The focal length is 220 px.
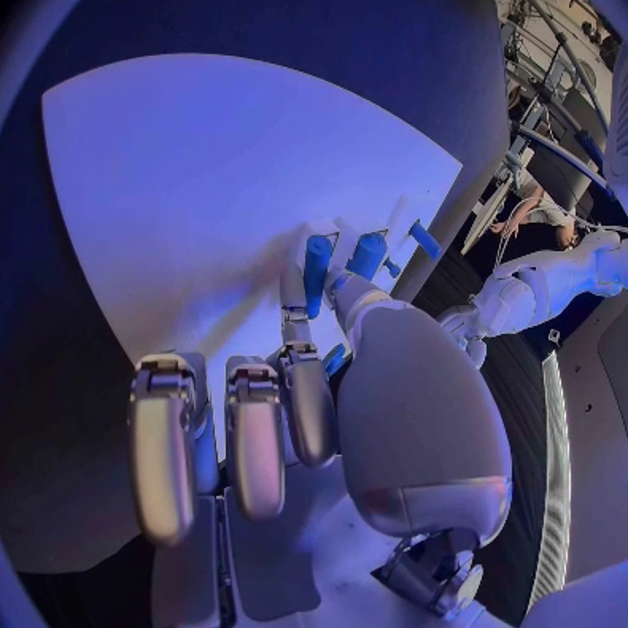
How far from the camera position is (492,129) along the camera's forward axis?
0.232m

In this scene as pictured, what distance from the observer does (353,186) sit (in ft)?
0.442

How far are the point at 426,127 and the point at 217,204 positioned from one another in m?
0.172

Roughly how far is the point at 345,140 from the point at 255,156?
0.178ft

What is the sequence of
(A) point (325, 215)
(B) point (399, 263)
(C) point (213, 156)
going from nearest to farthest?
(C) point (213, 156) → (A) point (325, 215) → (B) point (399, 263)

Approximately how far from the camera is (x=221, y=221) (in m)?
0.091

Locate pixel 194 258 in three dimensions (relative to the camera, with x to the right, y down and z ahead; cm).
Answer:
(-5.6, -2.1, 9.1)

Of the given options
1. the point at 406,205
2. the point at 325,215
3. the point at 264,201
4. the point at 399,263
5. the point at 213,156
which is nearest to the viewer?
the point at 213,156

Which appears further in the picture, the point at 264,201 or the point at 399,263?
the point at 399,263

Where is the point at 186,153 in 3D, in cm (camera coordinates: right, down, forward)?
(-4.7, -4.7, 6.3)

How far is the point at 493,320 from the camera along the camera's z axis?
32.1 cm

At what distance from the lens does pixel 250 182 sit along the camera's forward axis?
89 millimetres

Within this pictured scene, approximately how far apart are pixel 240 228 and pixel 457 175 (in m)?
0.320

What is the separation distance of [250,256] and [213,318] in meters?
0.038

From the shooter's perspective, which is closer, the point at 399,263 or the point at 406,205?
the point at 406,205

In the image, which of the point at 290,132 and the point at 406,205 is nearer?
the point at 290,132

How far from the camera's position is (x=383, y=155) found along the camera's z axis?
0.132 m

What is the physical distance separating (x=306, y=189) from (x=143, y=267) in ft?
0.283

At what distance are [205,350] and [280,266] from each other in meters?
0.067

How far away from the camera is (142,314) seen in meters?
0.084

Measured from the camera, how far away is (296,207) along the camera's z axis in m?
0.116

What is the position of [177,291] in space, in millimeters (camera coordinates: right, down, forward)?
(-67, -10, 94)

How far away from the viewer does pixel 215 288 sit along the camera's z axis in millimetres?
111
